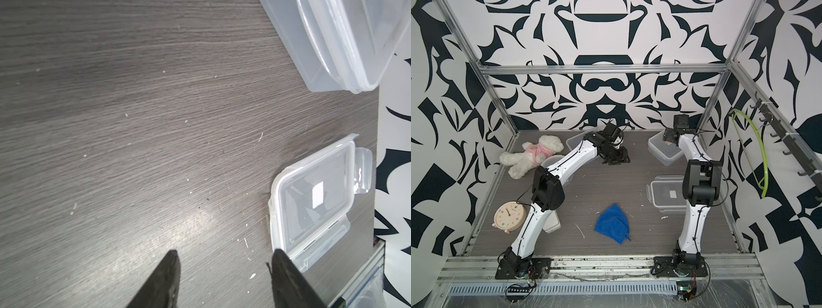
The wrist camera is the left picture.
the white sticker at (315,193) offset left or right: right: 16.1 centimetres
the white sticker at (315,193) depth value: 32.2 centimetres
